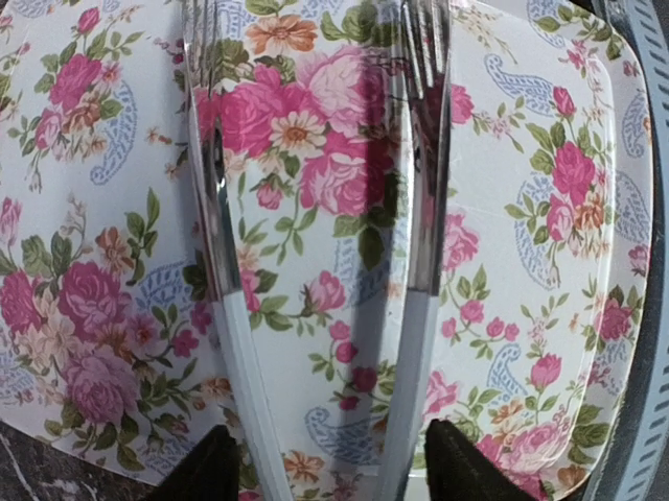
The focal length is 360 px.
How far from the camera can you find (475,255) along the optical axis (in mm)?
114

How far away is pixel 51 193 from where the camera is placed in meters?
0.107

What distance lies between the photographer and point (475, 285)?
0.114 metres

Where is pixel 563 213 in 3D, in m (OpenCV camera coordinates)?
(0.091, -0.015, 0.116)

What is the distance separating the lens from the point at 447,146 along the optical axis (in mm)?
101

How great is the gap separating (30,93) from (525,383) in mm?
233

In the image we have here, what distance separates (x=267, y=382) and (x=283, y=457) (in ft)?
0.099

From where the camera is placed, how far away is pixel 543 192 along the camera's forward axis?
115 millimetres

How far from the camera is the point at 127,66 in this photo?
0.108 metres

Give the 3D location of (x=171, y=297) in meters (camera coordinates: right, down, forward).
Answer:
(-0.050, 0.015, 0.109)

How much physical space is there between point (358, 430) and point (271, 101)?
0.114 metres

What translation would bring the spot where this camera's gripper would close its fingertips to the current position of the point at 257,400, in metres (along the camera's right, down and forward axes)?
(-0.023, -0.009, 0.009)

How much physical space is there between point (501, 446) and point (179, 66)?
154 millimetres

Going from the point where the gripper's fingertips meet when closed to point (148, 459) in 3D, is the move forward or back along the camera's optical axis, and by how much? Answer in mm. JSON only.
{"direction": "back", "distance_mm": 24}

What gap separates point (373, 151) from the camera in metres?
0.111

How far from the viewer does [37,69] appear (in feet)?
0.347

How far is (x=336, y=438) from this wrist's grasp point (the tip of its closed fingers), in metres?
0.022

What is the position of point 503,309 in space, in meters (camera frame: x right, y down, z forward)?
(0.062, 0.020, 0.114)

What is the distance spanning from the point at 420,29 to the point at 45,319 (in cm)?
17.7

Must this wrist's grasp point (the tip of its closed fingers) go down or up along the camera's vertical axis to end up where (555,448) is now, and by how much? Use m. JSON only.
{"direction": "down", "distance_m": 0.031}

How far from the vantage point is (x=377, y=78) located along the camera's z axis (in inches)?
4.40

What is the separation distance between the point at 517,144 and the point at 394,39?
59mm
